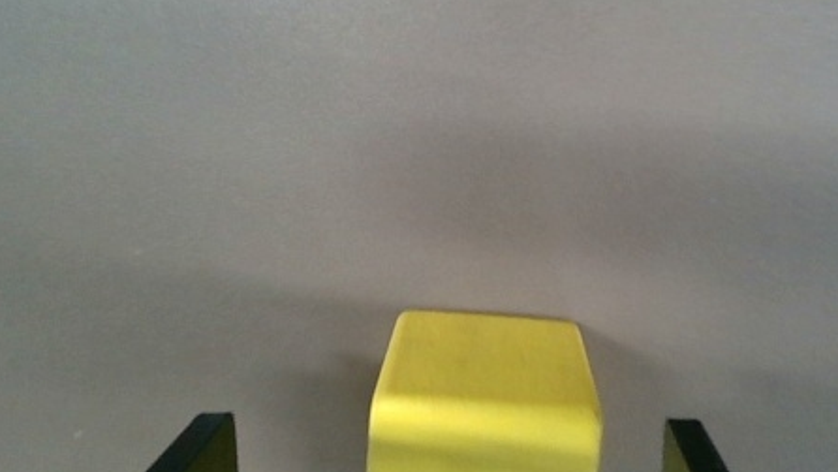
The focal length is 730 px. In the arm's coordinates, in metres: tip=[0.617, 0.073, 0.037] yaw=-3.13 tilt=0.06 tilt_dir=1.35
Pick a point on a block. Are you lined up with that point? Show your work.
Block: at (483, 461)
Going straight down, the gripper lands at: (456, 437)
Offset right in the picture ≈ 0.007 m
Offset up in the picture ≈ -0.001 m
Picture right, in the arm's axes = (cos(yaw), sin(yaw)) = (cos(-3.13), sin(-3.13)) = (-1.000, -0.012)
Picture up, in the arm's axes = (-sin(yaw), cos(yaw)) = (0.012, -1.000)
Move = offset right × picture right + offset up × picture up = 0.007 × (-1.000, -0.012) + (-0.001) × (0.012, -1.000) = (-0.007, 0.001) m
Goal = tip + move = (0.617, 0.073) + (-0.007, 0.001) = (0.610, 0.074) m
Length of the move = √((-0.007)² + 0.001²) = 0.007 m
Lined up (within 0.02 m)? 0.007 < 0.02, so yes
